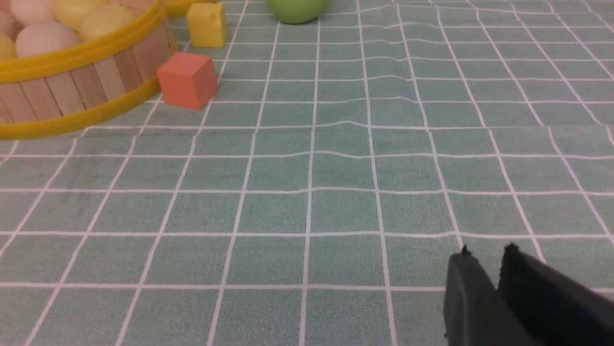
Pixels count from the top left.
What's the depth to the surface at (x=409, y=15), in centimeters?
About 51.3 cm
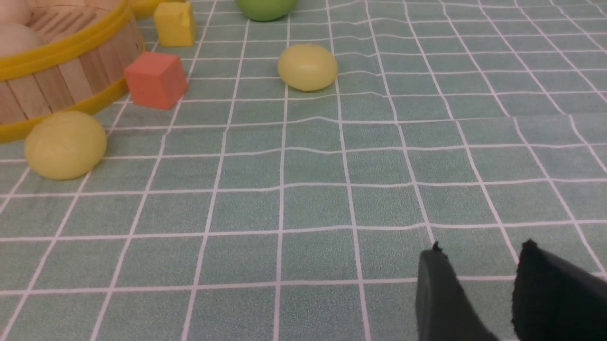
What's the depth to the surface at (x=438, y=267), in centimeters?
About 9.9 cm
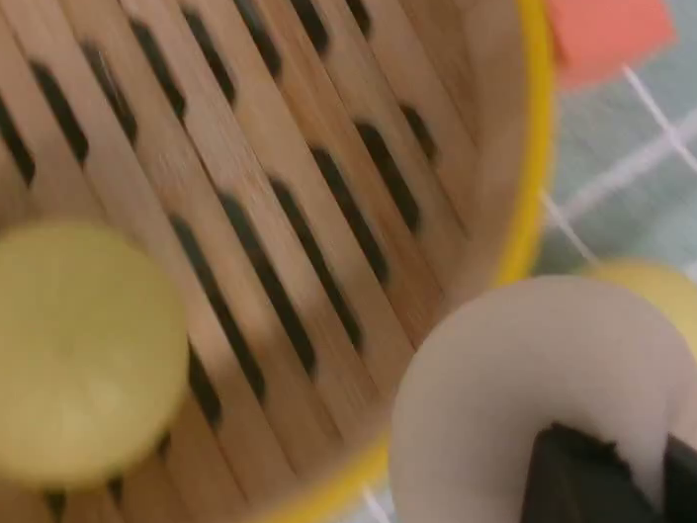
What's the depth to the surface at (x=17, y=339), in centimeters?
About 17.2 cm
